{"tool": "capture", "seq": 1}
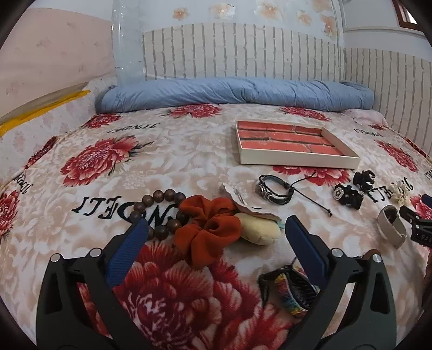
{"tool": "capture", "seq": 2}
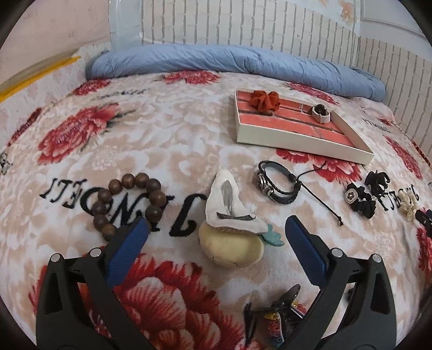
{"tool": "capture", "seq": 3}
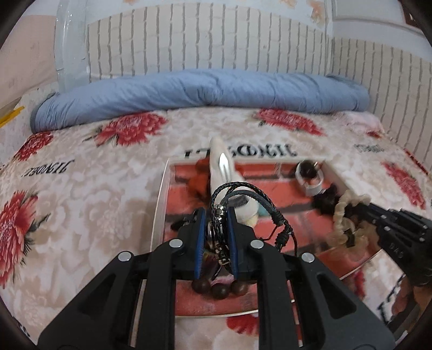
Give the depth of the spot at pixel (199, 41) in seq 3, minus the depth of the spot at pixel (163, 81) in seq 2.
215 mm
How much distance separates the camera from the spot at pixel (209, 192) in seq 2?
about 196 mm
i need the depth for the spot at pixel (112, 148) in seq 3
about 365 mm
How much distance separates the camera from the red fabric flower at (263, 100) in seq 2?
about 355 mm
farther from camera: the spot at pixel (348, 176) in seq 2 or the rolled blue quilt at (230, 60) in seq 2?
the rolled blue quilt at (230, 60) in seq 2
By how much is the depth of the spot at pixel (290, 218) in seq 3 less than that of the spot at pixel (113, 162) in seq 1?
130 mm
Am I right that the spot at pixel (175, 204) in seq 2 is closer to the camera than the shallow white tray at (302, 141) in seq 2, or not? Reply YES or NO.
YES
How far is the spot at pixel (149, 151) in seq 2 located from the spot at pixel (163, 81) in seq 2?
about 473 mm
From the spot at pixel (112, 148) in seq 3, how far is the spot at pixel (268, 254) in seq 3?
about 425 mm
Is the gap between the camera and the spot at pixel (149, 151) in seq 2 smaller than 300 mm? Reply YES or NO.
YES
